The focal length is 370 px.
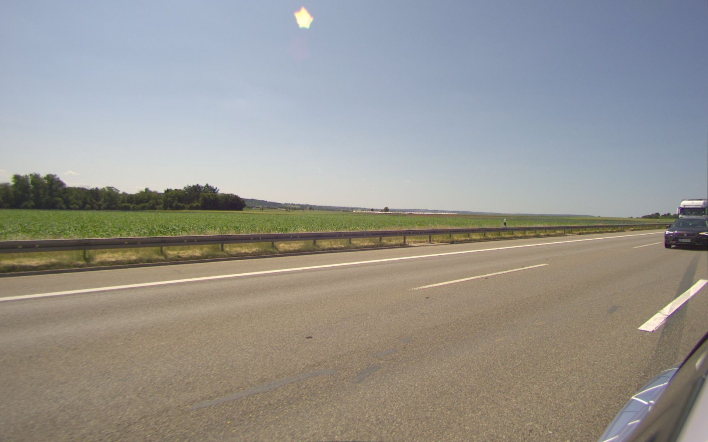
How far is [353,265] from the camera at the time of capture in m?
11.0

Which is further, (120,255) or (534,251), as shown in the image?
(534,251)

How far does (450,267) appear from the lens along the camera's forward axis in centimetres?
1060

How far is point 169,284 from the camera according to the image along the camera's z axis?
7952mm

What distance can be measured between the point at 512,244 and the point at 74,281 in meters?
19.3

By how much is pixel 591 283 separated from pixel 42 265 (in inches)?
531

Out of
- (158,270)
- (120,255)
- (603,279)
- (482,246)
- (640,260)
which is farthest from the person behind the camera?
(482,246)

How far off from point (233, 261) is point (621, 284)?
34.6 ft

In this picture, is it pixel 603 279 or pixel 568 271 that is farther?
pixel 568 271

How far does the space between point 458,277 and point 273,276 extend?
14.9 feet

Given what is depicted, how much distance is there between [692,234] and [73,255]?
2614cm

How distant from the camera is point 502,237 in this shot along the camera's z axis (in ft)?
80.6

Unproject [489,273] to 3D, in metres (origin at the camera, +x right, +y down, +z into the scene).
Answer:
(3.70, 1.43, 9.64)

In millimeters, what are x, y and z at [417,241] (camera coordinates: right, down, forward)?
(3778, 1323, 20331)

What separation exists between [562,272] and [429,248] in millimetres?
7162

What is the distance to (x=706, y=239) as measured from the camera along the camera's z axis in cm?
1794

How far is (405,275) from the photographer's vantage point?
9.25 m

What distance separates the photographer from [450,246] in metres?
18.2

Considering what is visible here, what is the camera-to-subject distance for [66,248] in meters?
9.89

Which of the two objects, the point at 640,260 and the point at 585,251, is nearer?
the point at 640,260

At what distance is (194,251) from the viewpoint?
12.7m

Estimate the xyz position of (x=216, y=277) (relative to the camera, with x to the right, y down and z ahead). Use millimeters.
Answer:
(-3210, 1398, 8826)

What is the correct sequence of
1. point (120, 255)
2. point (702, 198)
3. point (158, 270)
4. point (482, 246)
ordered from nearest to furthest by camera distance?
point (158, 270), point (120, 255), point (482, 246), point (702, 198)
